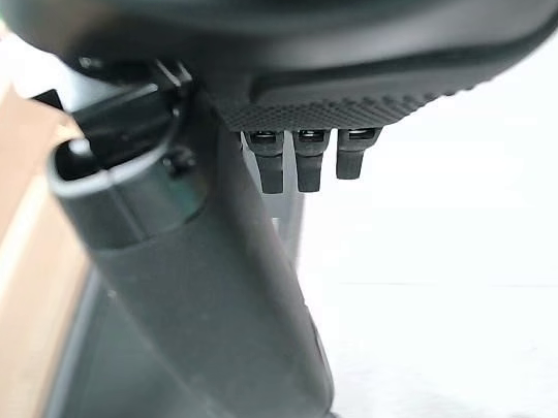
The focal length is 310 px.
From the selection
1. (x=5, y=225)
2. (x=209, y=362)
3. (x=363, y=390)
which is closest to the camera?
(x=209, y=362)

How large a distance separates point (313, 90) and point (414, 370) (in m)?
0.556

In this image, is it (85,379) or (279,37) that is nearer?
(279,37)

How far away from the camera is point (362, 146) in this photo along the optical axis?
127 millimetres

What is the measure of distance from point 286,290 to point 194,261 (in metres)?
0.027

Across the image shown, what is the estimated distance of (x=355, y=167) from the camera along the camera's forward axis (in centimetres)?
14.7

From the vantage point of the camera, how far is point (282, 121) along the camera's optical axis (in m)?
0.082

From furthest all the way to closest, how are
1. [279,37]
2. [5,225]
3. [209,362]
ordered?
1. [5,225]
2. [209,362]
3. [279,37]

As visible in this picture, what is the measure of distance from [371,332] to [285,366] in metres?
0.527

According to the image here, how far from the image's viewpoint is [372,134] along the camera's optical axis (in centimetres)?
11.2

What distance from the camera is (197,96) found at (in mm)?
60

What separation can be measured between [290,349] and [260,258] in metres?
0.026

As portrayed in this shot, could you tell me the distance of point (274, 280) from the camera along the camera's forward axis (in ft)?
0.247

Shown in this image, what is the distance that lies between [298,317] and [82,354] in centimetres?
34.1

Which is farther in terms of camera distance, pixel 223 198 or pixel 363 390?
pixel 363 390

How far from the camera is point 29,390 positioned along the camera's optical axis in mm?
294

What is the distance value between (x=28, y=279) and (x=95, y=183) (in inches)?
13.86

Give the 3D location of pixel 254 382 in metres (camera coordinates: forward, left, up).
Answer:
(0.076, 0.006, -0.043)

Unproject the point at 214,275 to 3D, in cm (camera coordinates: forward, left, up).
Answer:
(6.5, 1.4, -1.4)

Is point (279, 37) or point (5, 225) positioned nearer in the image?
point (279, 37)

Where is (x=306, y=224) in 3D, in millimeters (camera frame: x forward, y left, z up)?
(705, -60, -35)

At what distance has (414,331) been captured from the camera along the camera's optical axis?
0.516 m

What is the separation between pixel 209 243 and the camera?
0.063 m
